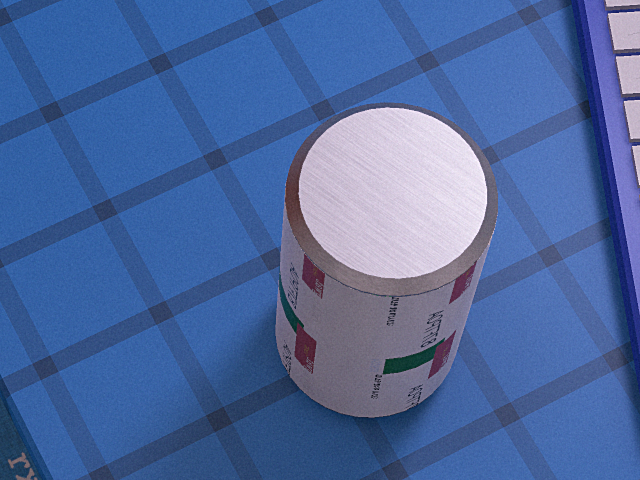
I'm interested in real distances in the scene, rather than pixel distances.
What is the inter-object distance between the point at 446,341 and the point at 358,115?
0.288 ft

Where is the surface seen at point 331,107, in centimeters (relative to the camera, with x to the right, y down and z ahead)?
(0.4, -5.1, 75.5)

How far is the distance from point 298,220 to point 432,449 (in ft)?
0.44

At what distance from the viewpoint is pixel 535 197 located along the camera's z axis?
2.438 feet

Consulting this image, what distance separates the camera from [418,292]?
0.60 meters

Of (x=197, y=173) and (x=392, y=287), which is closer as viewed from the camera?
(x=392, y=287)

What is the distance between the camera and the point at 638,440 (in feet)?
2.32

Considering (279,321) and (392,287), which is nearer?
(392,287)

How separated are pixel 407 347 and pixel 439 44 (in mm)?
171

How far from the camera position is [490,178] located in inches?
24.08

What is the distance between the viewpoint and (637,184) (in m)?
0.73

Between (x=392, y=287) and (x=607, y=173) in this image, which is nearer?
(x=392, y=287)

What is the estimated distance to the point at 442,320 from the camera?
62.9 cm

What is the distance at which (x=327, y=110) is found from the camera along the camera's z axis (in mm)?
754

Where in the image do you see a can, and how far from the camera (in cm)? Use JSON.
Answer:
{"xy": [381, 256], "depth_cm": 59.7}

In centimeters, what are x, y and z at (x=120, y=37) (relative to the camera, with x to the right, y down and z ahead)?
(-7.7, -7.8, 76.3)

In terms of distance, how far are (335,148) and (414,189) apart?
0.091 ft

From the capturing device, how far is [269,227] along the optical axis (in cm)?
73.3
